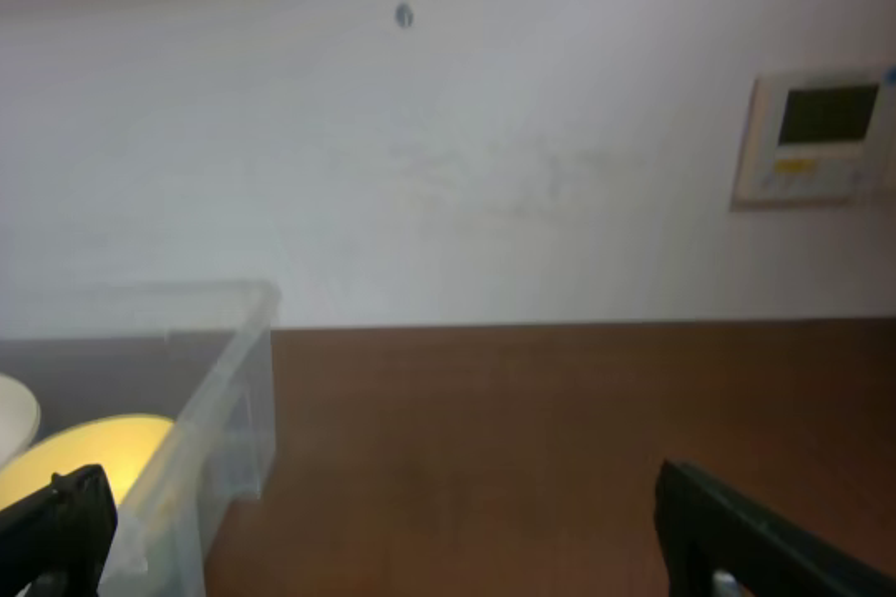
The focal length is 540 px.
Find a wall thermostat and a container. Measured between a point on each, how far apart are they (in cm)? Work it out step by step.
Wall thermostat: at (825, 146), depth ≈ 53.2 cm
Container: at (153, 349), depth ≈ 43.6 cm
Gap across the image ≈ 65.9 cm
Depth gap = 53.2 - 43.6 = 9.6 cm
Total distance = sqrt(gap across the image^2 + depth gap^2) = sqrt(65.9^2 + 9.6^2) = 66.6 cm
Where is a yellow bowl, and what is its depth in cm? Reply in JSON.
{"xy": [113, 441], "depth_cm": 35.3}
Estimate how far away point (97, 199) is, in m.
0.625
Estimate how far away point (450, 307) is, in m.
0.635
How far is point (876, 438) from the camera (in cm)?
40.8
